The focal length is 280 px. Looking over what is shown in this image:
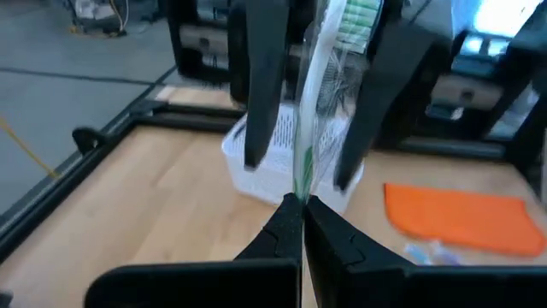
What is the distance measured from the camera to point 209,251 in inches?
14.02

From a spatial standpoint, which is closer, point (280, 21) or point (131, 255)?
point (280, 21)

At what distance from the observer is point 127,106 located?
225.9 cm

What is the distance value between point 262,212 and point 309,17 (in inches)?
12.09

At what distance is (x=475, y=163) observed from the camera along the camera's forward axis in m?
0.48

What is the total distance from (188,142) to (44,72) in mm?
3221

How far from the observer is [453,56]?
0.451ft

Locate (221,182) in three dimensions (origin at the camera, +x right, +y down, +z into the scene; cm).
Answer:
(-8.8, 4.2, 45.0)

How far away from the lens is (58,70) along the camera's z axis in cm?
278.8

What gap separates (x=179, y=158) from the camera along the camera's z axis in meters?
0.49

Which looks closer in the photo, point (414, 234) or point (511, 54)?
point (511, 54)

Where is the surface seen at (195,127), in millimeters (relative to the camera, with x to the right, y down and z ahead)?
(-160, -58, 551)

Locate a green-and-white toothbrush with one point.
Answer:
(310, 92)

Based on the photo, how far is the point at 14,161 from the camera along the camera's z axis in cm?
175.7

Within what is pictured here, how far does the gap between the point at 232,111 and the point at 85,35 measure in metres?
4.20

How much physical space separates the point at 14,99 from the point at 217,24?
3.14 m

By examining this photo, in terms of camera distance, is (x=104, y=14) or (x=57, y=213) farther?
(x=104, y=14)

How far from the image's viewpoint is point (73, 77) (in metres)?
2.68
